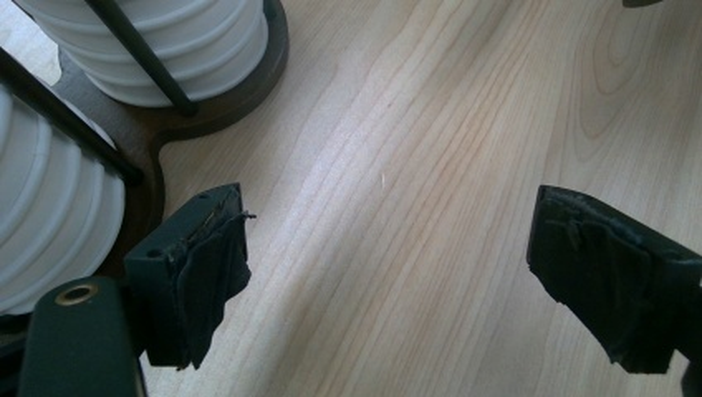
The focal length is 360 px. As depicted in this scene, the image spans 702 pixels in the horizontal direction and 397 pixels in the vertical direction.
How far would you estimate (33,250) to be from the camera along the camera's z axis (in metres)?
0.105

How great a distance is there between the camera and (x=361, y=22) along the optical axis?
19.5 cm

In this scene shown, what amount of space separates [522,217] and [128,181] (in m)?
0.169

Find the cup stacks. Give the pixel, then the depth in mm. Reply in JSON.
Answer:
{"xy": [50, 205], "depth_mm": 106}

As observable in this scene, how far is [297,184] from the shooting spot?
16.3 centimetres

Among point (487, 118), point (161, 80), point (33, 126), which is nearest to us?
point (33, 126)

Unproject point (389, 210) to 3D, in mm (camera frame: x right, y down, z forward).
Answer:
(17, 5, 161)

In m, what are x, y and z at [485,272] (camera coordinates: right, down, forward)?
(0.058, 0.031, 0.154)

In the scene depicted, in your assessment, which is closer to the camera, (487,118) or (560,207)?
(560,207)

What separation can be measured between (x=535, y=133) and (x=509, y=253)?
0.212 feet

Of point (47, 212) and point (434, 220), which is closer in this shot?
point (47, 212)

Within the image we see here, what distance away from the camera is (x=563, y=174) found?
0.560 ft

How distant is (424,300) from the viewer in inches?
5.84

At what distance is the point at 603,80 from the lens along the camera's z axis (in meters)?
0.190

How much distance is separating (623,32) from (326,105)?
0.175 metres

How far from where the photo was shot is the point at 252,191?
161 millimetres

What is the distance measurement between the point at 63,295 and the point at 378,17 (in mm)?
189

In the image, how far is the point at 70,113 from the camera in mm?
109
